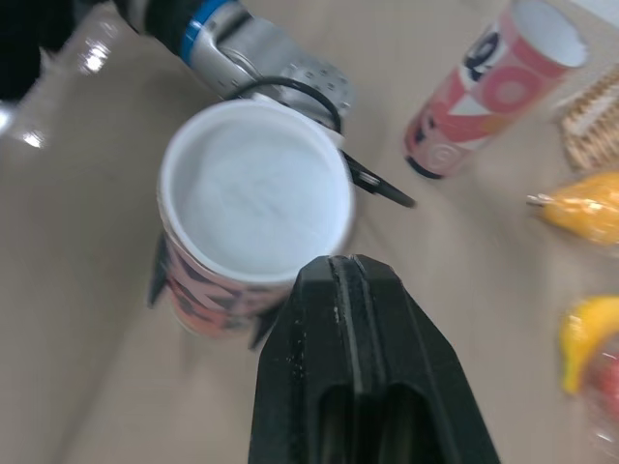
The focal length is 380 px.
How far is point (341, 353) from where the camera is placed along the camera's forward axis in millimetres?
60

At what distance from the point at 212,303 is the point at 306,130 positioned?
3.06 inches

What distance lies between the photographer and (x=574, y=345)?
0.311 metres

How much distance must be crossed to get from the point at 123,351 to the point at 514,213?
1.170ft

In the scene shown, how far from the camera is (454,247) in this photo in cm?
33.1

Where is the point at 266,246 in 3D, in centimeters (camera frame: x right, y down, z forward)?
(-1.6, 0.5, 13.5)

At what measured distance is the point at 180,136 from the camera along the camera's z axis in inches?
5.06

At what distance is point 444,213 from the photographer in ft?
1.127

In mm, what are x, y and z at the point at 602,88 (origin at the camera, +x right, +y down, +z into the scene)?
(310, -154, 401)

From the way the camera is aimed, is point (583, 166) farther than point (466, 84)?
Yes

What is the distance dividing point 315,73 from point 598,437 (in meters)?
0.354

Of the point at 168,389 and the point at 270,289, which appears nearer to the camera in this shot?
the point at 270,289

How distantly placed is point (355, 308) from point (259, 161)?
90 mm

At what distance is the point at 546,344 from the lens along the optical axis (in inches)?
12.58

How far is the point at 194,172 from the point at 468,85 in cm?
23.1

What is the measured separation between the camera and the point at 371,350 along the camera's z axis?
61 millimetres

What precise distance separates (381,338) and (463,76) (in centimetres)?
27.8

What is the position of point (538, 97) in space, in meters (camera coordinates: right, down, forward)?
(0.158, -0.095, 0.263)

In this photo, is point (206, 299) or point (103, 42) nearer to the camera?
point (206, 299)

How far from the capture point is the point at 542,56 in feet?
0.780

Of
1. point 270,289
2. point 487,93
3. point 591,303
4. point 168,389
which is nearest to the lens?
point 270,289

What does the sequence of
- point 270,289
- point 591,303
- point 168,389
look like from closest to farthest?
point 270,289 → point 168,389 → point 591,303

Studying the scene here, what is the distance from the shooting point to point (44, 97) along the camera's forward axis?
27.2cm
